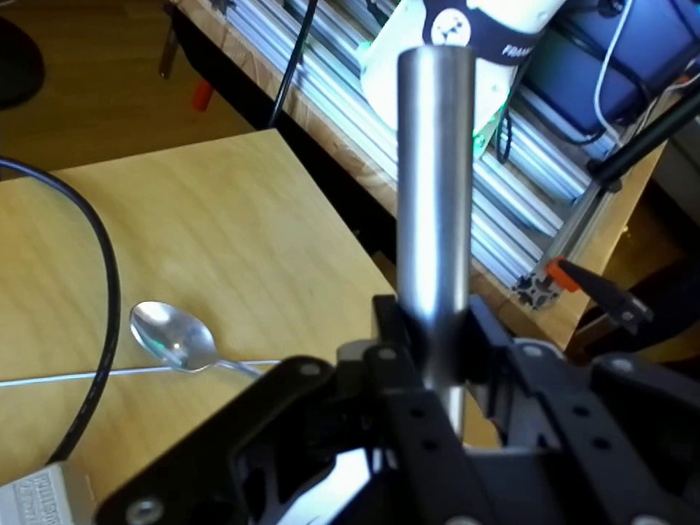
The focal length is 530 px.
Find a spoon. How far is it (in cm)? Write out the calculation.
Position in the image: (176, 337)
Endpoints: (177, 370), (206, 326)
Size in pixels = √((206 - 177)² + (370 - 326)²) = 53 px
Real size ≈ 3.7 cm
Distance from the camera = focal length · real size / size in pixels = 530 · 3.7 / 53 = 37.0 cm
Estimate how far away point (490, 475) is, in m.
0.090
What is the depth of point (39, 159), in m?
1.230
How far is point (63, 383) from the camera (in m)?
0.327
